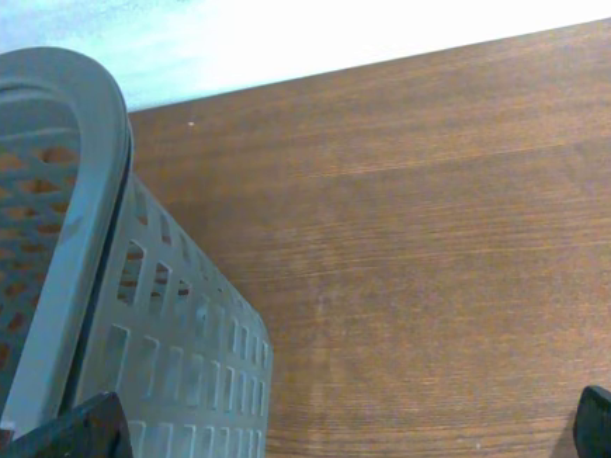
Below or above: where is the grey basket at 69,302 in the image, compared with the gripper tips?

above

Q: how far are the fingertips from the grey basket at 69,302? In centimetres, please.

10.1 centimeters

